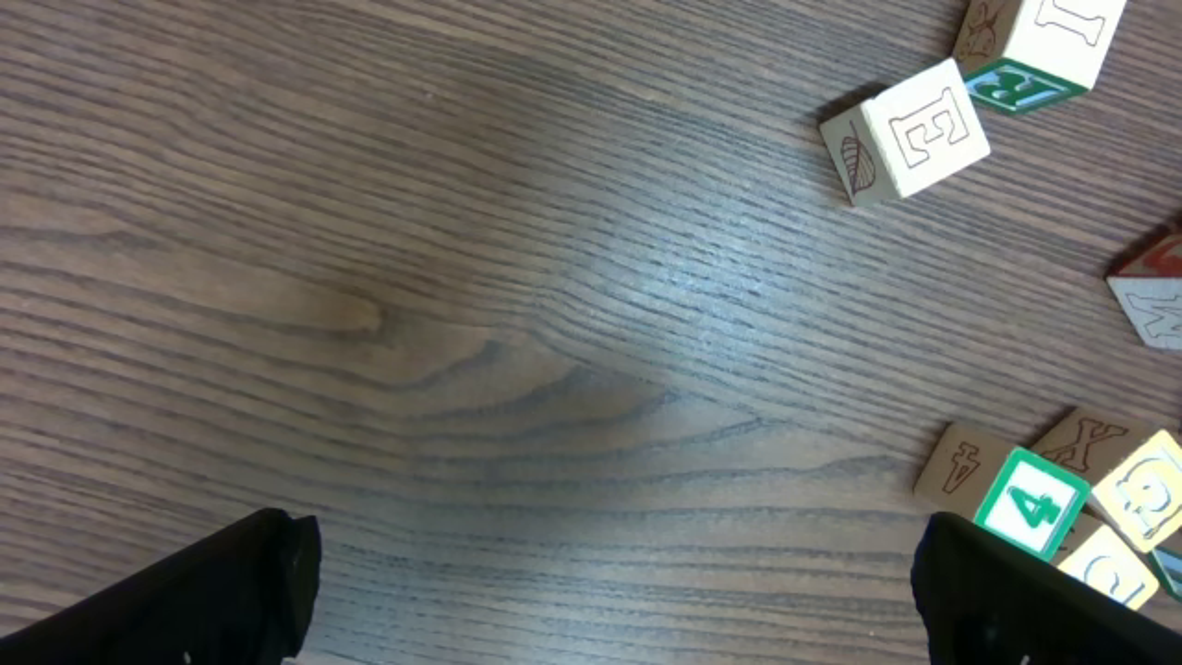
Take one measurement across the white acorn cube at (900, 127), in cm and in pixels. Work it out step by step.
Real size ≈ 3.0 cm
Opposite edges: (883, 93), (930, 185)
Apparent size = √((930 - 883)² + (185 - 93)²) = 103 px
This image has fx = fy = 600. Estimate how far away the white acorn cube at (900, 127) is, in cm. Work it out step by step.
Distance = focal length · real size / apparent size = 600 · 3.0 / 103 = 17.5 cm
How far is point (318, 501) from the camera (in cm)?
20.0
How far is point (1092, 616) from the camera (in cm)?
6.2
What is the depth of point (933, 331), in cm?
21.0
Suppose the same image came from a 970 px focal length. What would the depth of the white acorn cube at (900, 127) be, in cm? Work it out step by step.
Distance = focal length · real size / apparent size = 970 · 3.0 / 103 = 28.3 cm
